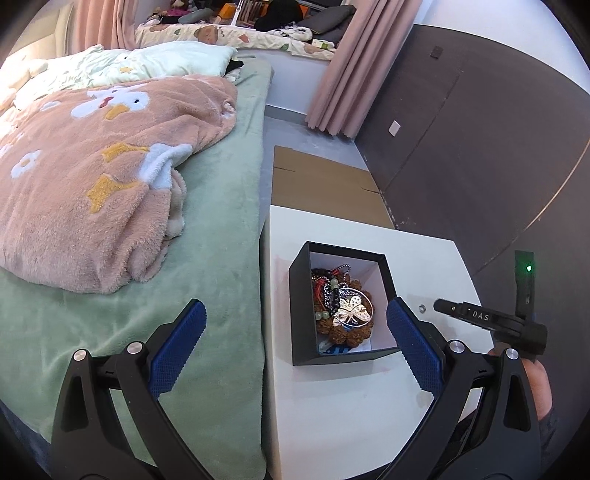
Of point (395, 141) and point (255, 314), the one farther from the camera is point (395, 141).
Taking point (239, 261) as the reference, point (481, 257) is farther away by 377 mm.
The scene depth at point (224, 282) is 245 mm.
In the real scene, point (461, 139) and point (395, 141) are separated by 531 mm, point to point.
